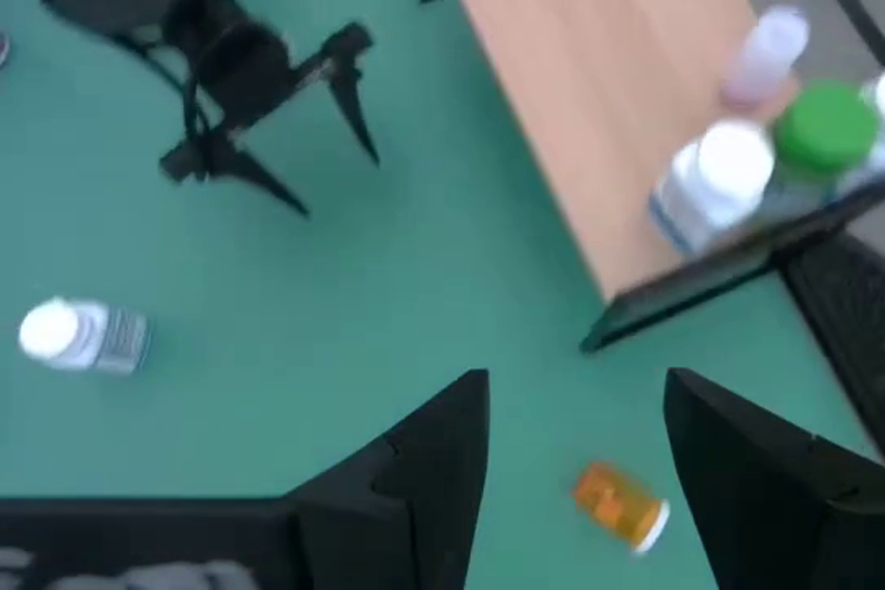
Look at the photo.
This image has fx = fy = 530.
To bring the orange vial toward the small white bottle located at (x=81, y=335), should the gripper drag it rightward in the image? No
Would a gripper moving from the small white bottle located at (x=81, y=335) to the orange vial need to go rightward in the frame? Yes
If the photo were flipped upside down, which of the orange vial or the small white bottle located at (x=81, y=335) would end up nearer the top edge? The orange vial
